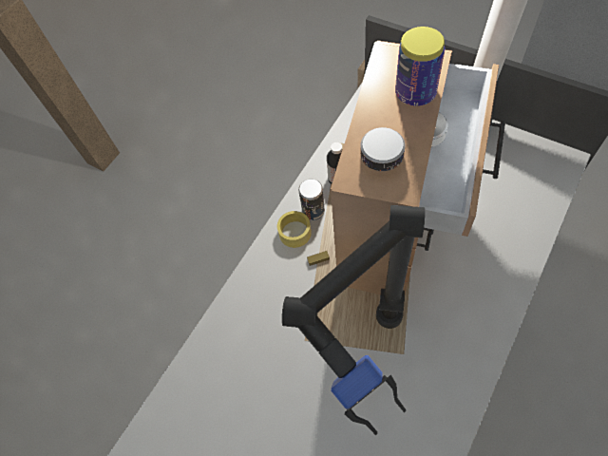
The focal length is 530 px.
Say the depth of the can seen at (312, 199). Tell me briefly.
In this image, the depth of the can seen at (312, 199) is roughly 4.7 feet.
Estimate how far from the lens the point at (356, 370) is. Tell me briefly.
From where the picture was taken, the point at (356, 370) is about 2.9 feet away.
Find the distance between the jar seen at (419, 66) and the camera. Tell me briefly.
The jar seen at (419, 66) sits 3.3 feet from the camera.
